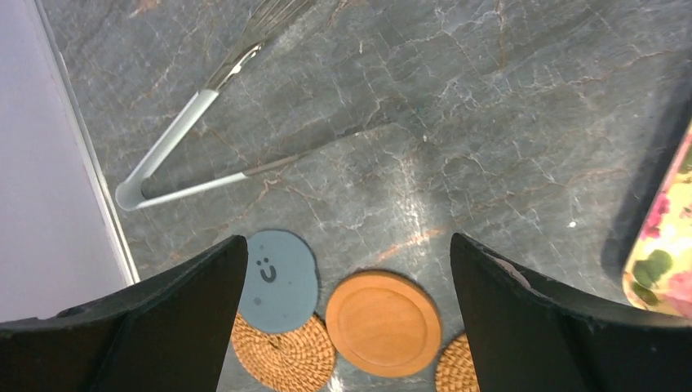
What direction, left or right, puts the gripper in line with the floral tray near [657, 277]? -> right
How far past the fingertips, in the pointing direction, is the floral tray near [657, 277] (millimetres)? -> approx. 15 mm
